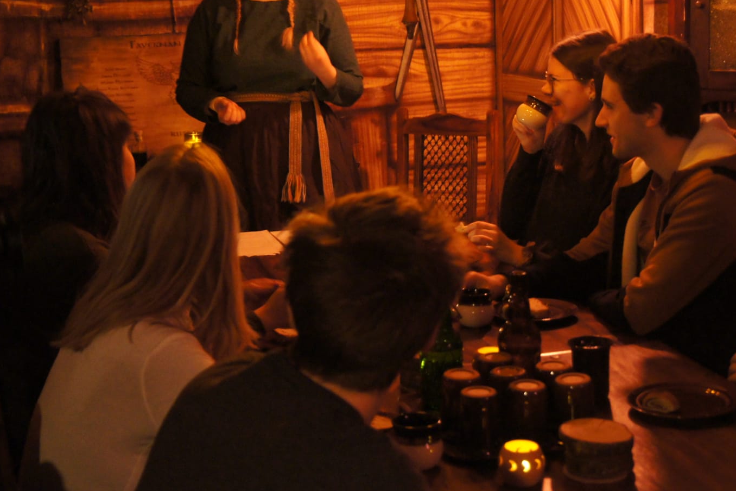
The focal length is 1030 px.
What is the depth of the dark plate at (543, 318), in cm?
242.6
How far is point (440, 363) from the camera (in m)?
1.946
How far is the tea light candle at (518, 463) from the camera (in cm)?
155.0
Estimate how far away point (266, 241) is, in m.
3.160
